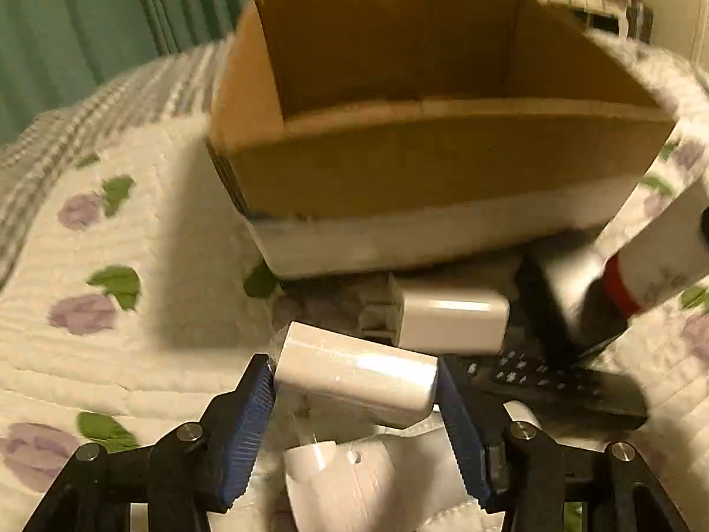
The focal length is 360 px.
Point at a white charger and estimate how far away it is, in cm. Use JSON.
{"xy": [451, 321], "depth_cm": 15.1}
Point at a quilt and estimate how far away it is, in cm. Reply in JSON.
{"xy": [46, 339], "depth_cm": 14.6}
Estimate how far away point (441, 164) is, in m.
0.12
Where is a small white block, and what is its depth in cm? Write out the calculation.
Pixel: (357, 377)
Edges: (278, 357), (433, 396)
Apparent size = √((433 − 278)² + (396 − 357)²) = 160 px
Actual size ≈ 5.2 cm
Distance = focal length × actual size ÷ apparent size = 360 × 5.2 ÷ 160 = 11.7 cm
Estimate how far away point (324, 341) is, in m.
0.12
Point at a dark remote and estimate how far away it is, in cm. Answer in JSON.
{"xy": [556, 386], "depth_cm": 13.8}
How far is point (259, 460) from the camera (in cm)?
13.8
